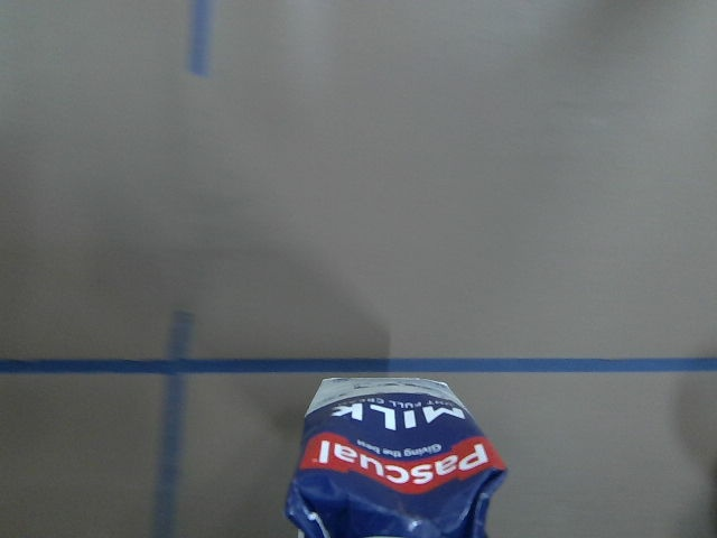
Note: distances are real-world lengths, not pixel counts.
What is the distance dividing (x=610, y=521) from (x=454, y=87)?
1.040 feet

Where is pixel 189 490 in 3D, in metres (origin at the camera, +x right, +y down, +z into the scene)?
(-0.112, 0.144, 0.344)

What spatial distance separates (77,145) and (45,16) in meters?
0.089

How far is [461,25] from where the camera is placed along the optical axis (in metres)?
0.364

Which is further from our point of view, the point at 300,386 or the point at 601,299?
the point at 601,299

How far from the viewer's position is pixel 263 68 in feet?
1.167

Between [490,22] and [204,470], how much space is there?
363 mm

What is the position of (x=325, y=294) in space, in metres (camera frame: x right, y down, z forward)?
(-0.023, 0.015, 0.355)

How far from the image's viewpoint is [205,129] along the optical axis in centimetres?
35.2

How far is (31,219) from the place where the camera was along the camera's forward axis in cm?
34.0

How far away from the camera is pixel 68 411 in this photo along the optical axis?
33.5cm

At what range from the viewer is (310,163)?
14.09 inches

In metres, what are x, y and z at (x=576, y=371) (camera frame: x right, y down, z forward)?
(0.151, 0.069, 0.363)

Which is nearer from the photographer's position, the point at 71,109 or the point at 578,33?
the point at 71,109

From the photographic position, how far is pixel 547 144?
1.222 feet

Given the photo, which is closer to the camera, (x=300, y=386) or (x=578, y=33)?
(x=300, y=386)

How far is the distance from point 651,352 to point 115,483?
0.374m

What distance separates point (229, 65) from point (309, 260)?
143 millimetres

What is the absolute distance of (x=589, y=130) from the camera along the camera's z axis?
1.231ft

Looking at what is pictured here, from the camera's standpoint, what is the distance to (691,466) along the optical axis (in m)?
0.361

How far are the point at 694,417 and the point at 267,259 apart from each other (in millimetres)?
317
